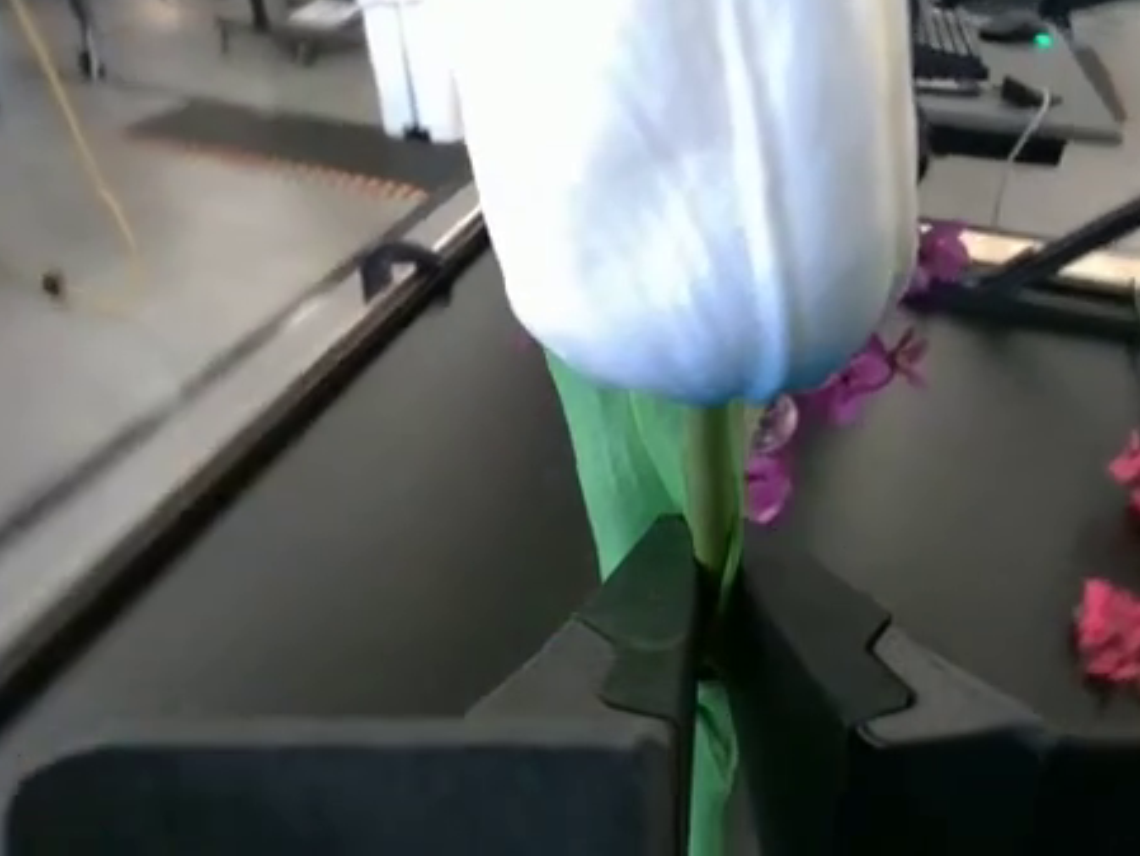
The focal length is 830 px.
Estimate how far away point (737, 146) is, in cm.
7.6
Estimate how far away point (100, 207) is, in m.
2.79
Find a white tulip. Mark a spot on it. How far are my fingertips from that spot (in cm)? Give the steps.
Where the fingertips would meet: pixel (710, 551), depth ~ 11.0 cm
White tulip: pixel (681, 69), depth ~ 7.4 cm
Forward = object depth - fingertip depth = 7.4 - 11.0 = -3.6 cm
Right of the fingertips ~ -0.6 cm
Down from the fingertips ~ -5.0 cm
Straight-line distance = sqrt(forward**2 + right**2 + down**2) = sqrt((-3.6)**2 + (-0.6)**2 + (-5.0)**2) = 6.2 cm
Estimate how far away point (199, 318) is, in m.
2.29
